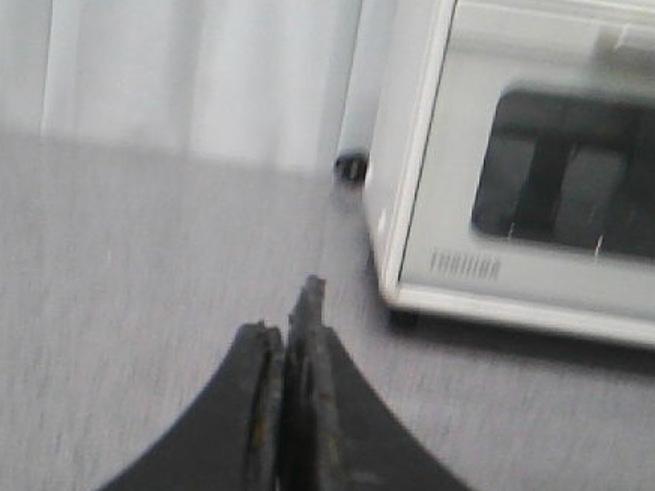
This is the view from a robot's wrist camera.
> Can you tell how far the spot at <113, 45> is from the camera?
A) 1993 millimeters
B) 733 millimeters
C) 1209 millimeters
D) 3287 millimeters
B
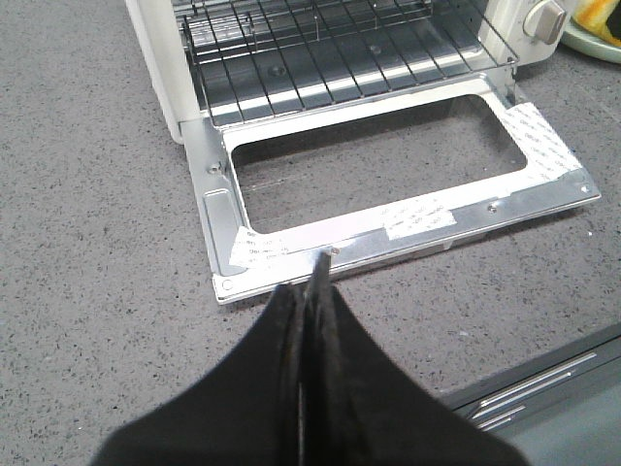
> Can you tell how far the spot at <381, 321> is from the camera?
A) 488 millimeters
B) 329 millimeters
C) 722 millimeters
B
